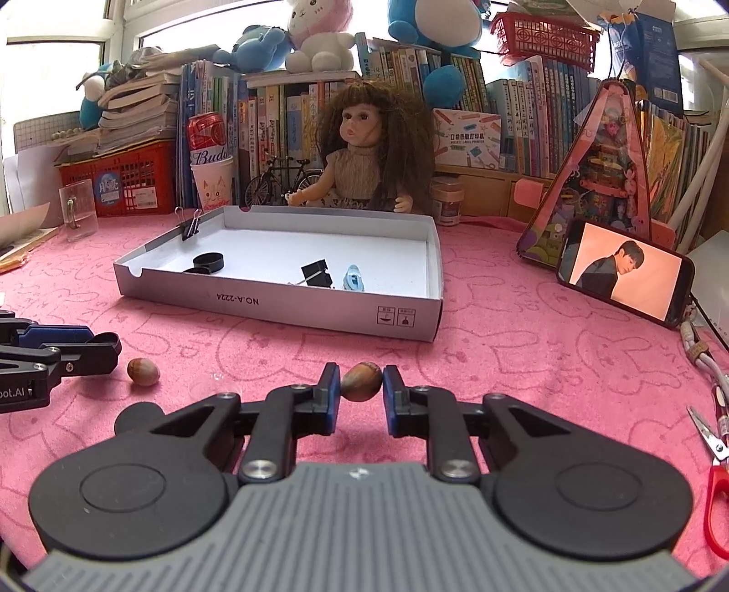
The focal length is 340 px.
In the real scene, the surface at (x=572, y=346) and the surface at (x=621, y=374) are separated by 5.0 cm, point to point.
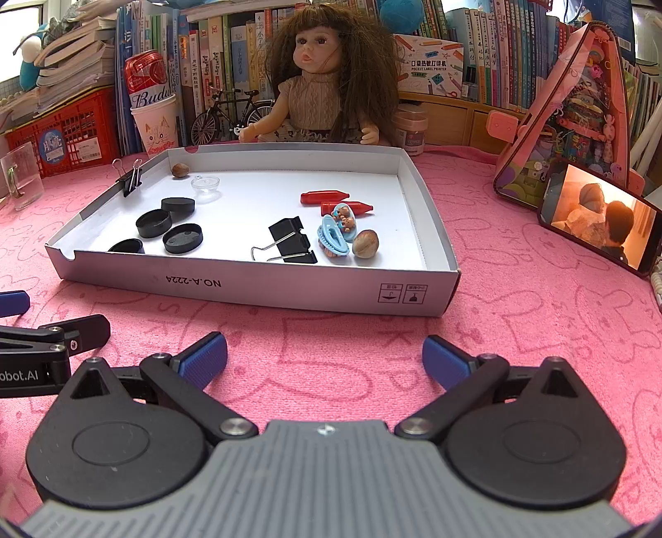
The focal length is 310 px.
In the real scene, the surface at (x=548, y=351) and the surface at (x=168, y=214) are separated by 31.2 cm, point to point.
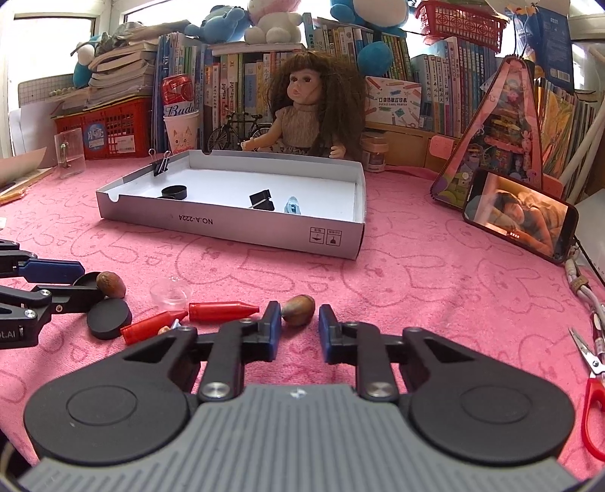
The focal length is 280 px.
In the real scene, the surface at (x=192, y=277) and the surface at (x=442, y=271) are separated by 21.7 cm, point to point.
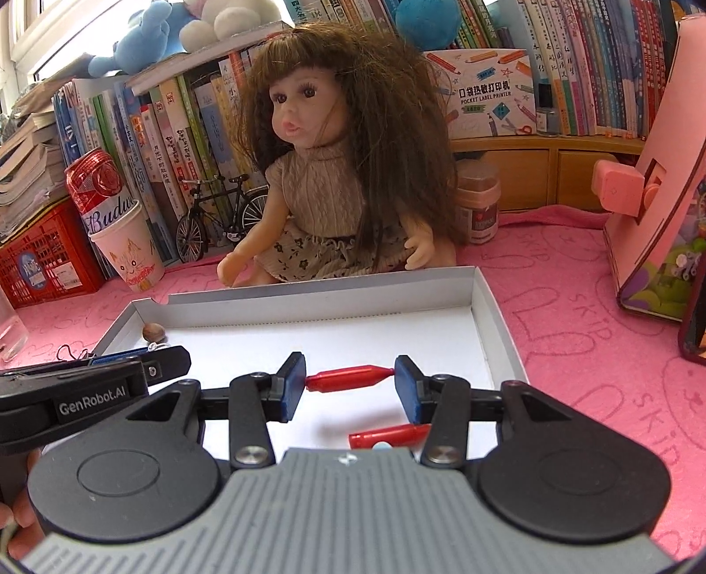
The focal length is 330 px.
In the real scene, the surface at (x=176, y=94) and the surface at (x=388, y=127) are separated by 28.2 cm, point to point.
